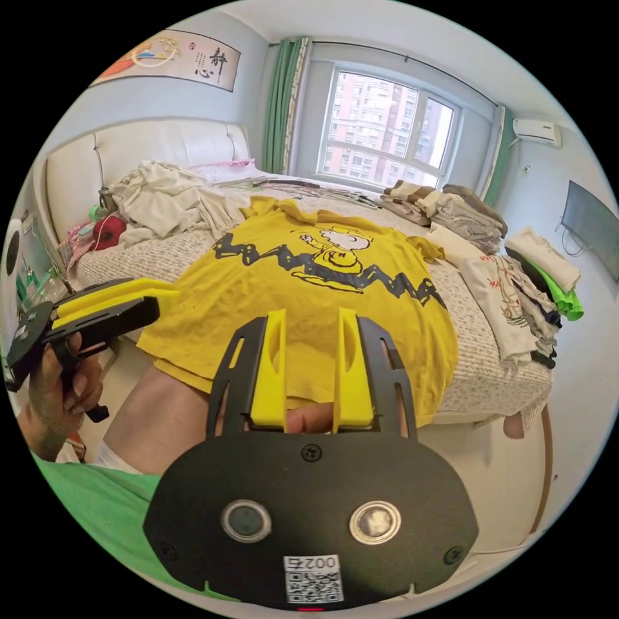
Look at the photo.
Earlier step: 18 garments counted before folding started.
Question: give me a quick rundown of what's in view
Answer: A bedroom seen through a fisheye lens, with a yellow cartoon shirt spread out on the bed and piles of clothes around it. Two black grippers with yellow jaws are in the foreground, and a hand is holding the left one. Behind the bed there's a window with green curtains, plus an air conditioner on the right wall.

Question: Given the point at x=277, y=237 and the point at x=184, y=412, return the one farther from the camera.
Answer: the point at x=277, y=237

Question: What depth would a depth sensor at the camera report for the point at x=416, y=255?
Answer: approximately 18.7 in

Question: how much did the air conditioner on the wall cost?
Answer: Can't tell, the photo doesn't show its price.

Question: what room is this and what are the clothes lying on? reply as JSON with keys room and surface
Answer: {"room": "bedroom", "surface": "bed"}

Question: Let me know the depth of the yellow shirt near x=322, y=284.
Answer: approximately 13.7 in

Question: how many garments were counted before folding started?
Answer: 18 garments were counted before folding started.

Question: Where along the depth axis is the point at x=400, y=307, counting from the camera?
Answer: approximately 12.9 in

